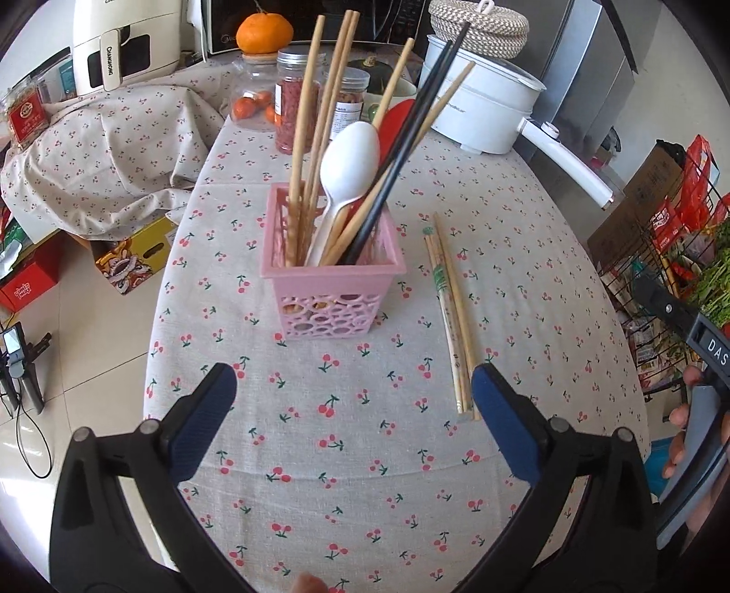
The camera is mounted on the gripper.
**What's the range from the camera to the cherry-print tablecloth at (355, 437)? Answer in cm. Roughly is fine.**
19 cm.

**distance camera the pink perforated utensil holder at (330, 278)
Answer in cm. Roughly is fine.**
15 cm.

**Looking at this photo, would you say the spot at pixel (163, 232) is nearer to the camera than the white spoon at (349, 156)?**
Nope.

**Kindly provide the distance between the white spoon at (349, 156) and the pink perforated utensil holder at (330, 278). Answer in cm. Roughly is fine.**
7 cm.

